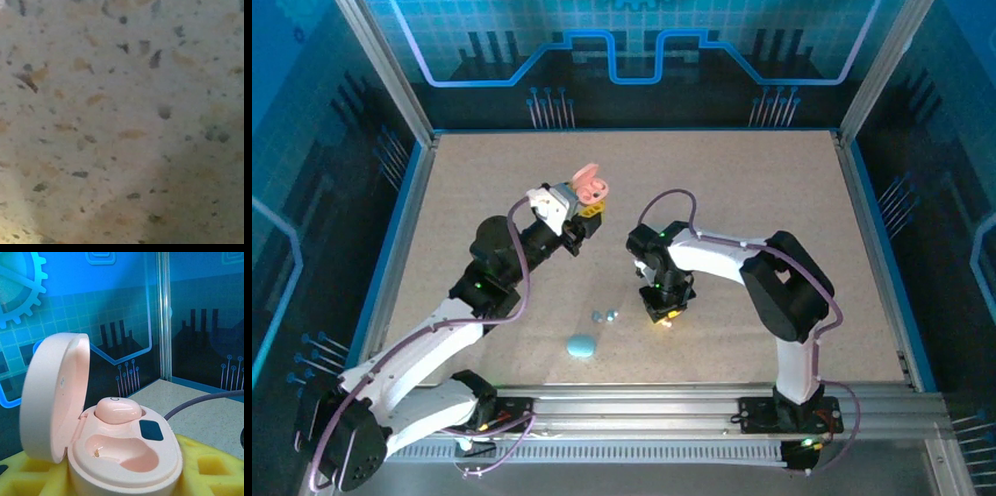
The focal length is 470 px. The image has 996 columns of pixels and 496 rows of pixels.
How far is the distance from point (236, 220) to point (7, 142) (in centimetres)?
4.1

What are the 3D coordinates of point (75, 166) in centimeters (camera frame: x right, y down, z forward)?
(-0.8, 0.7, 7.9)

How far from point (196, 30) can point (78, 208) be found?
0.131ft

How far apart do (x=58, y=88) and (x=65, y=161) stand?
0.048 ft

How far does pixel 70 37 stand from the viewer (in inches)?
2.54

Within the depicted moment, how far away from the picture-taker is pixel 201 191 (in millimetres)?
80

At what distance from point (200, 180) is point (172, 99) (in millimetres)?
17

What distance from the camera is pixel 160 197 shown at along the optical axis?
0.269ft

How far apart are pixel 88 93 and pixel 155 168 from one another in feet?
0.058

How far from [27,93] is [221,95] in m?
0.029

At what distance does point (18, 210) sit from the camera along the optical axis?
87 mm

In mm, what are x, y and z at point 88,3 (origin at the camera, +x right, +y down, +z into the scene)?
(-4, -16, 61)

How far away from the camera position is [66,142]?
0.250ft

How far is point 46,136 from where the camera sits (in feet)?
0.249

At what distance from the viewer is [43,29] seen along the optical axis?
0.064 metres

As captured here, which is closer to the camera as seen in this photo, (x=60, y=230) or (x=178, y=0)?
(x=178, y=0)

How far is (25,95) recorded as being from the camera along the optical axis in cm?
7.1

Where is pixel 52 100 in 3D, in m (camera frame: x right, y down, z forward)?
(-0.011, -0.003, 0.071)

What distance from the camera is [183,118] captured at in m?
0.071
